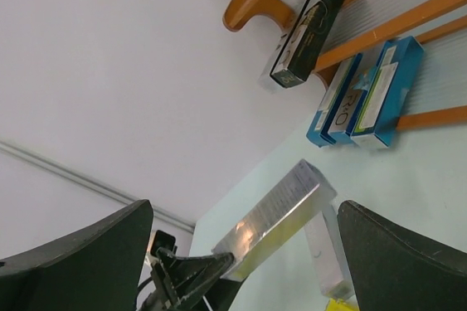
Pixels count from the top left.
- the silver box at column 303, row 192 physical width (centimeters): 5.4
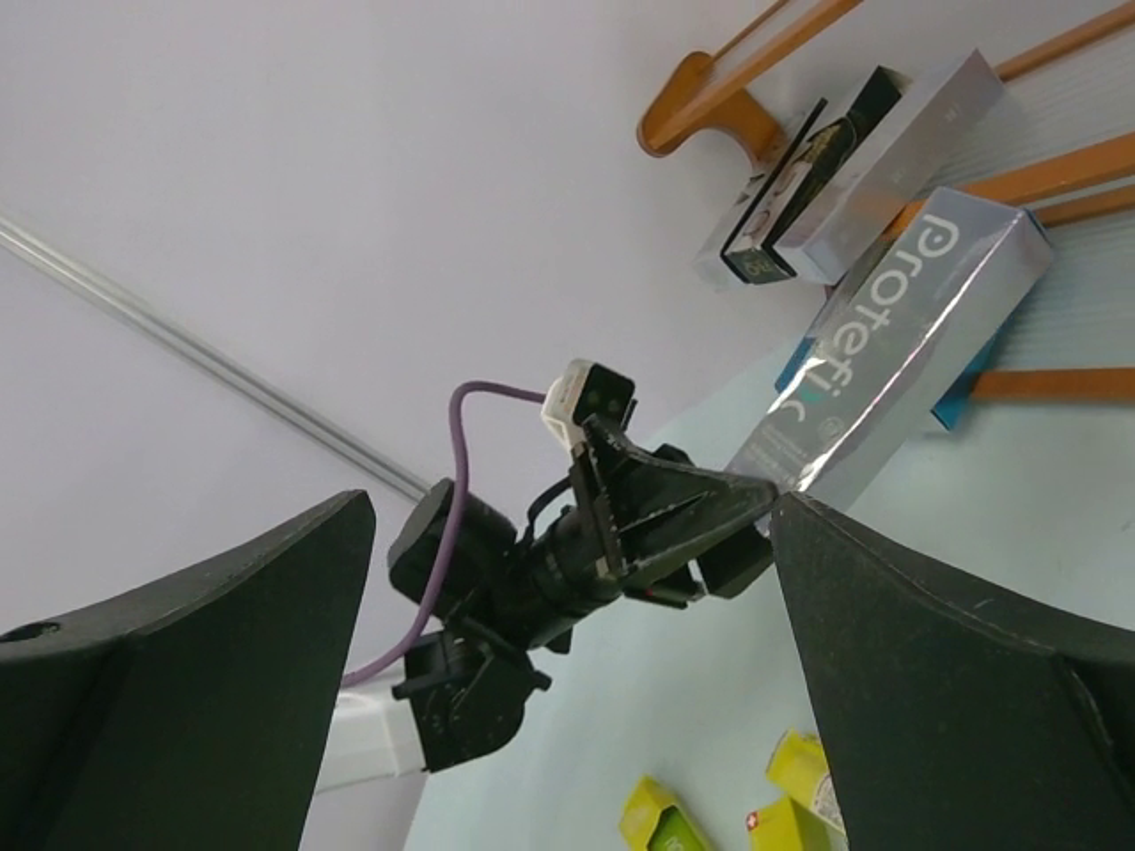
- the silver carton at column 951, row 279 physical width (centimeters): 5.4
